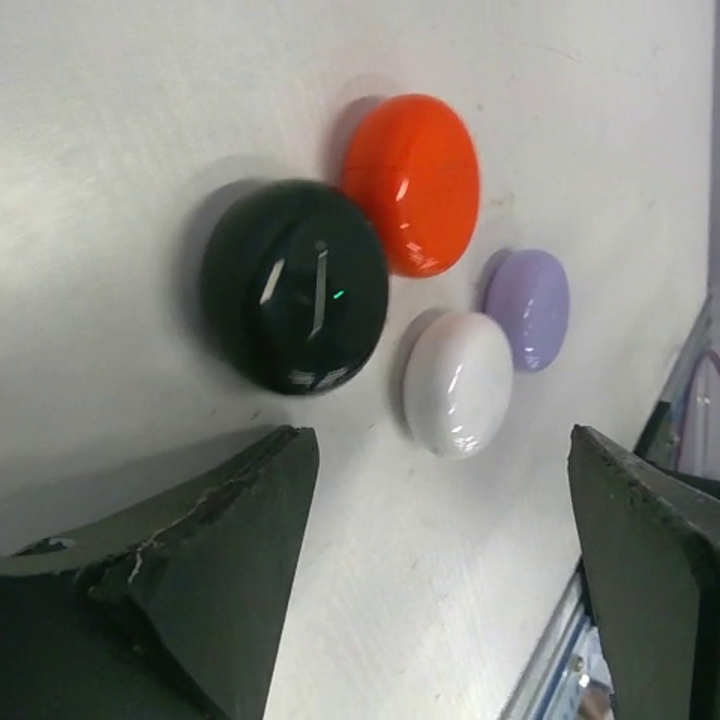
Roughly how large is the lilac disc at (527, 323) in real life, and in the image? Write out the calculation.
True size ≈ 4.6 cm
Opposite edges: (527, 251), (527, 371)
Size in pixels = 371 − 251 = 120 px
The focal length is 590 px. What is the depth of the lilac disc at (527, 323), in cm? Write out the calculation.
Depth = focal length × true size ÷ size in pixels = 590 × 4.6 ÷ 120 = 22.6 cm
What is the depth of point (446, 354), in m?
0.182
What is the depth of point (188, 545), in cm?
8.0
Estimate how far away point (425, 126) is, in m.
0.152
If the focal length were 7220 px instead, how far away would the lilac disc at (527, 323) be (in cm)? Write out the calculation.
Depth = focal length × true size ÷ size in pixels = 7220 × 4.6 ÷ 120 = 276.8 cm
